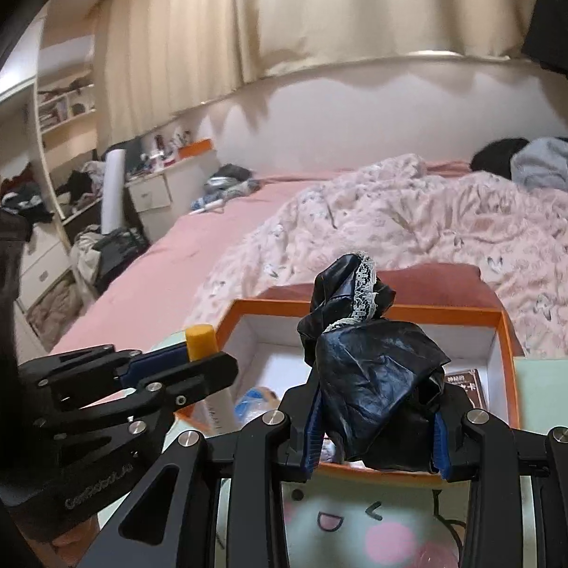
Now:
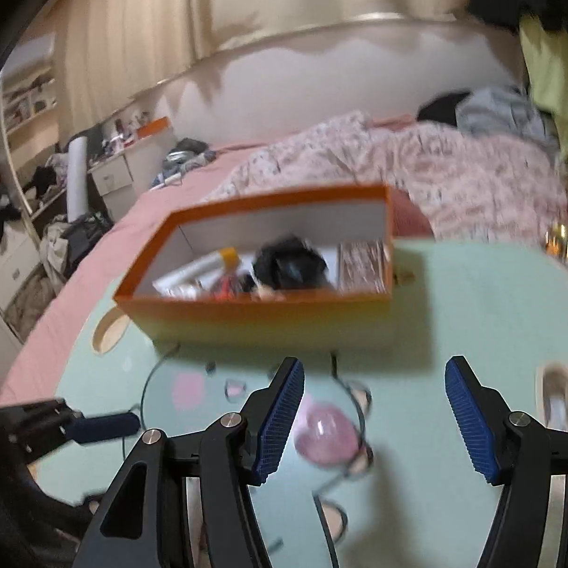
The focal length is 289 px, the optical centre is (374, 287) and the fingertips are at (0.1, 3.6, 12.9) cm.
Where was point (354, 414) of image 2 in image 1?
[455, 549]
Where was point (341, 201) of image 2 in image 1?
[450, 322]
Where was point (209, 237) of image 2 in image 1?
[277, 331]
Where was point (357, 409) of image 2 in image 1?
[457, 543]
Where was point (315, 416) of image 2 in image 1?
[420, 555]
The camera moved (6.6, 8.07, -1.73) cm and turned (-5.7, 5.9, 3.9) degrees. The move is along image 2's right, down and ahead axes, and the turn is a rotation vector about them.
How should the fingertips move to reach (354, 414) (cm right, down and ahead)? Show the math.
Match in image 1: (455, 549)
Lens distortion: too large to triangulate
Depth by eye ≈ 17.7 cm
Right of the camera ≈ -1.3 cm
Down from the camera ≈ 8.3 cm
From the fingertips = (right, down, depth) - fingertips = (-1.3, 8.3, 17.7) - (0.1, 3.6, 12.9) = (-1.4, 4.7, 4.8) cm
If I closed now, would that point be between the fingertips? no
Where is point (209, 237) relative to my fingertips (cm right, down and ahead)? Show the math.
Match in image 1: (277, 331)
Lens distortion: too large to triangulate
Depth by eye ≈ 28.5 cm
Right of the camera ≈ -18.7 cm
Down from the camera ≈ -5.7 cm
From the fingertips = (right, down, depth) - fingertips = (-18.7, -5.7, 28.5) - (0.1, 3.6, 12.9) = (-18.8, -9.3, 15.6) cm
If I closed now, would that point be between the fingertips? no
